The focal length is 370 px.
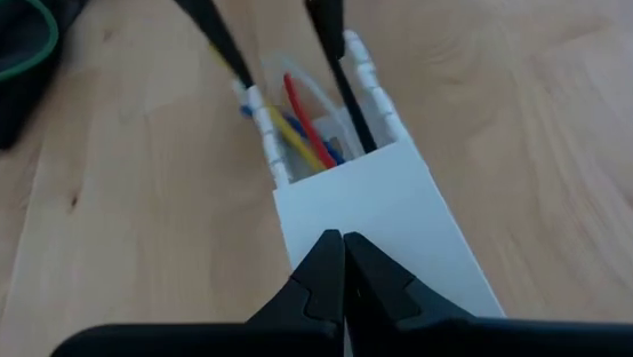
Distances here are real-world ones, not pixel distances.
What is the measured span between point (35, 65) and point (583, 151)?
361 millimetres

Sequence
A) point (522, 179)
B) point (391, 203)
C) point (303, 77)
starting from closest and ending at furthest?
point (391, 203)
point (522, 179)
point (303, 77)

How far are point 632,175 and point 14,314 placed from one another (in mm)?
319

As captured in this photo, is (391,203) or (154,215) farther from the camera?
(154,215)

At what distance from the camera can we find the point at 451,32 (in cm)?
21.4

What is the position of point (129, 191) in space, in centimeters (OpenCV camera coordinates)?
(-11.4, 0.8, 22.0)

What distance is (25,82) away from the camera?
27.1 centimetres

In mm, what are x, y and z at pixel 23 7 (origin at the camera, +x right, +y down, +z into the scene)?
(-226, -132, 277)

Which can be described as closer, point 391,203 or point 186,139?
point 391,203

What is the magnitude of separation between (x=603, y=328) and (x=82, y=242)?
0.799ft

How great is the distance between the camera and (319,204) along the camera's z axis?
0.133 metres

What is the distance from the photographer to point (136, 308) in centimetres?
18.7

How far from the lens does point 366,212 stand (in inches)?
5.02

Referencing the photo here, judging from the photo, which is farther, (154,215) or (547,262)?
(154,215)

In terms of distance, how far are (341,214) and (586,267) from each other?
0.103m

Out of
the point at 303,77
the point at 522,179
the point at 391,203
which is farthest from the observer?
the point at 303,77

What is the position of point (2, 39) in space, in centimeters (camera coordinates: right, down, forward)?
(-23.7, -10.5, 27.1)

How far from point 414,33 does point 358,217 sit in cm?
14.2

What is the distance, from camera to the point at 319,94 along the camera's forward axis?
218 millimetres

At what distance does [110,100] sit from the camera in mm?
260

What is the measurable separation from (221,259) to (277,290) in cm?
3.5

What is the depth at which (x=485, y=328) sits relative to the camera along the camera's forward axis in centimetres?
3.7

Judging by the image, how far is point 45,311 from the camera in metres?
0.199
